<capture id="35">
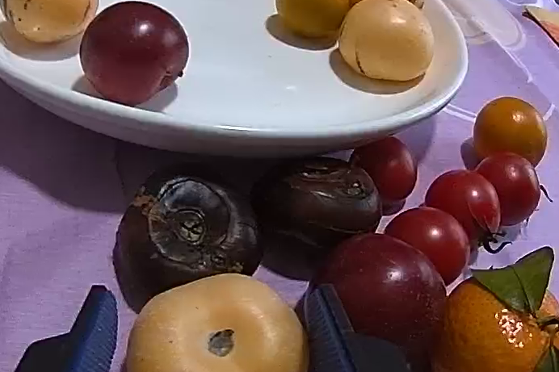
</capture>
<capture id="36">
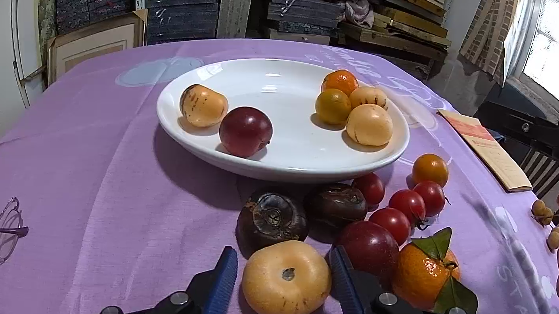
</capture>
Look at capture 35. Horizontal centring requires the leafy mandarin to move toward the left.
